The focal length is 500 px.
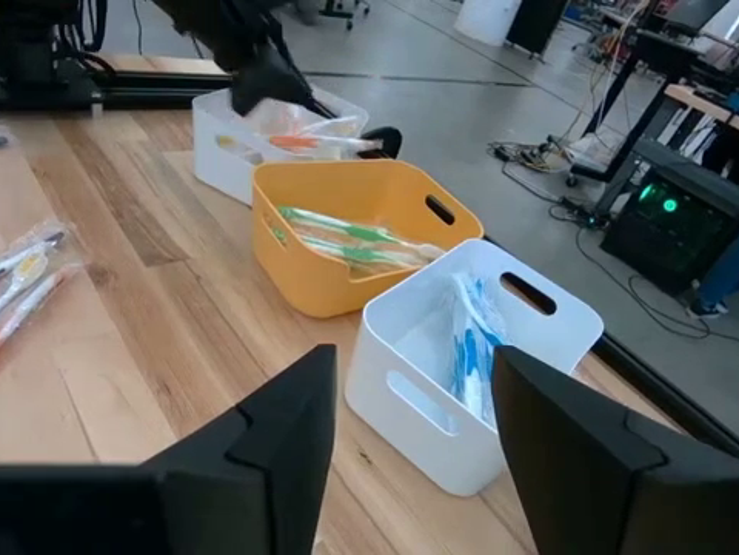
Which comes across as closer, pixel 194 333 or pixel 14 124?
pixel 194 333

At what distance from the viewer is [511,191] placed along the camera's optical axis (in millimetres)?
3137

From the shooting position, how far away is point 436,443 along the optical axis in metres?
0.33

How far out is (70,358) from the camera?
1.091ft

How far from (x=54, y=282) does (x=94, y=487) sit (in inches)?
15.94

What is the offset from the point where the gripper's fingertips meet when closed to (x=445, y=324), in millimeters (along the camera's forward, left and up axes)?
(353, -60, -25)

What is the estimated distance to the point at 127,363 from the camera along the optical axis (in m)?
0.34

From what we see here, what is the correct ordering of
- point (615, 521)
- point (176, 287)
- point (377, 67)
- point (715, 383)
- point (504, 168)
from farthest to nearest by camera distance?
point (377, 67) → point (504, 168) → point (715, 383) → point (176, 287) → point (615, 521)

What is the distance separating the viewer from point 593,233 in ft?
9.95

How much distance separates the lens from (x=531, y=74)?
5.27 meters

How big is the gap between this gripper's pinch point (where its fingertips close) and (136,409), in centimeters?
27.3

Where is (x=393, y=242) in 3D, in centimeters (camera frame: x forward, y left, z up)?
(50.4, -2.4, 3.5)

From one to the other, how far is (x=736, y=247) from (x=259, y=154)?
2.69 m

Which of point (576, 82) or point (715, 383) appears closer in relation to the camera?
point (715, 383)

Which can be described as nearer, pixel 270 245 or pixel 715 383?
pixel 270 245

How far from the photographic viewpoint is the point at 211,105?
523 mm

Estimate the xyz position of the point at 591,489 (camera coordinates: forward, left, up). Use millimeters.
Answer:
(67, -30, -29)

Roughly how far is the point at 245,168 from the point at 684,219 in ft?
9.15

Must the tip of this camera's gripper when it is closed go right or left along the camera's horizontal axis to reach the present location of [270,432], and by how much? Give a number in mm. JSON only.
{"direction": "left", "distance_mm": 24}

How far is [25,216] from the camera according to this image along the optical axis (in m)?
0.42

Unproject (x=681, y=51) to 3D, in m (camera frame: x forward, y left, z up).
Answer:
(2.985, -1.874, 1.356)

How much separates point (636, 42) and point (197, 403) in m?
3.73

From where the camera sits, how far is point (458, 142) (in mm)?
3514

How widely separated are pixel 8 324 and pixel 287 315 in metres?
0.20

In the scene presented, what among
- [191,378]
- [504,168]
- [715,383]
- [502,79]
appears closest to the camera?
[191,378]

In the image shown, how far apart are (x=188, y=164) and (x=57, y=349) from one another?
29.0cm

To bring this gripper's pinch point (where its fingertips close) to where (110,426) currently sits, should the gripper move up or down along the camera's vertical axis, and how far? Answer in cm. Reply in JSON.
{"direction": "down", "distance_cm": 7.3}
